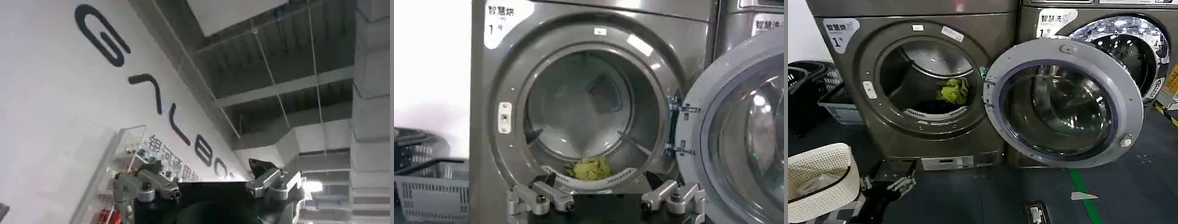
Estimate how far point (637, 18) lies from point (690, 121) in the physical scene. Answer in inches. No need to be exact. Just the number.

5

Report the depth value at point (637, 18). Answer in inches. No need to be exact. Just the number.

8

distance from camera to point (690, 121) (inches)? No need to be exact. Just the number.

8

Please tell me the depth of point (699, 110) as seen from the camera. Answer in inches. No need to be exact. Just the number.

7

